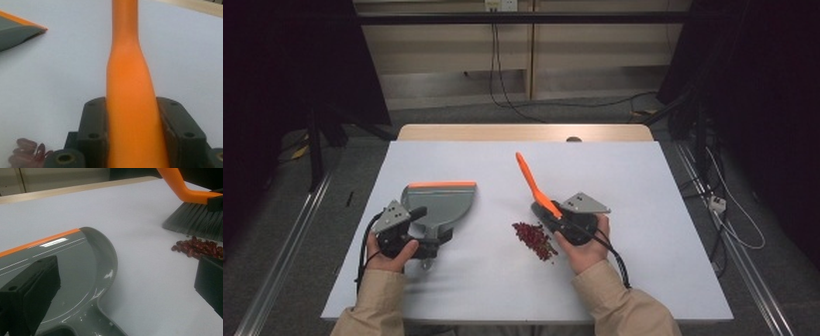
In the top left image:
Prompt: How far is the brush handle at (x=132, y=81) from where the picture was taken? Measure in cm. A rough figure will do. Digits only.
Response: 9

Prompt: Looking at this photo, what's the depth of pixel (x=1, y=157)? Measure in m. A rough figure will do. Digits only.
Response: 0.16

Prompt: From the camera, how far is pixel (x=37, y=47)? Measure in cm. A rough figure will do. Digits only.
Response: 27

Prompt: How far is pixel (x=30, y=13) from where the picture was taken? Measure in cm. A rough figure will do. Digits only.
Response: 33

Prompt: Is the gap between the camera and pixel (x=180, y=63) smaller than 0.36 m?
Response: yes

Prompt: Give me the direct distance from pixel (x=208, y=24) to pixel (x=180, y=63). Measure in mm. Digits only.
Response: 97

